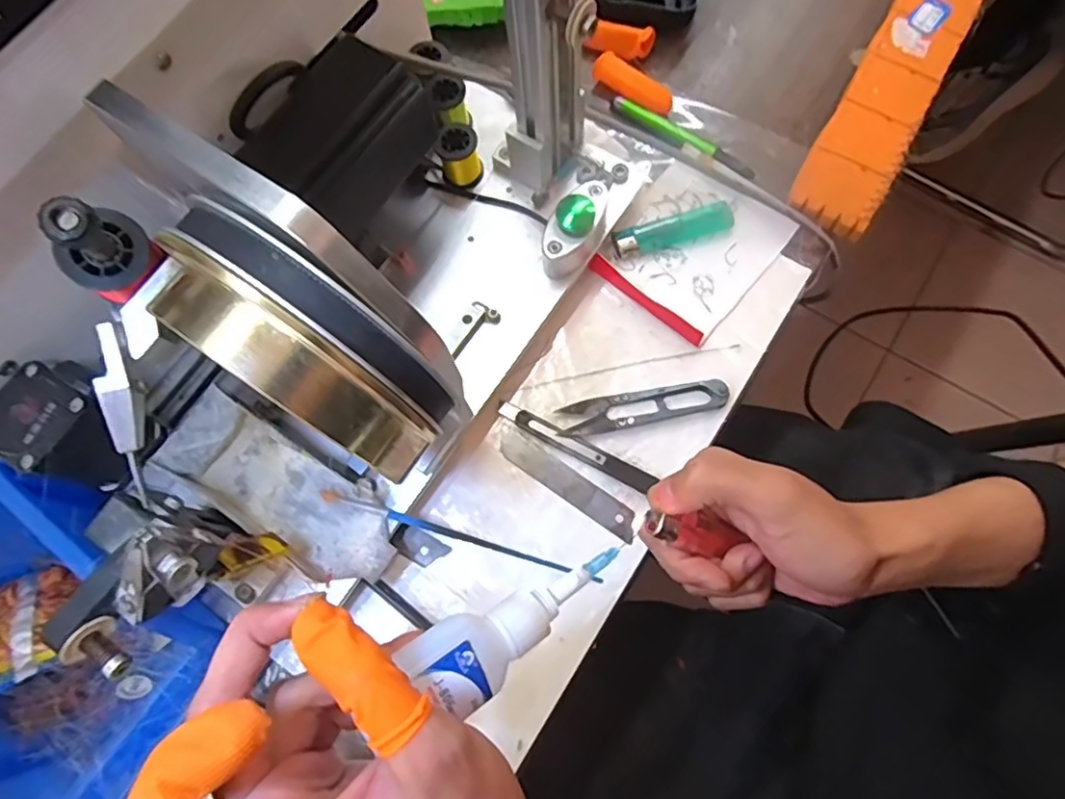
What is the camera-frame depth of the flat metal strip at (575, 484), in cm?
36.6
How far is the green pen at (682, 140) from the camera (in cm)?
42.4
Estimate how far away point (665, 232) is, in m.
0.400
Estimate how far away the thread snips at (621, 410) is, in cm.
37.1
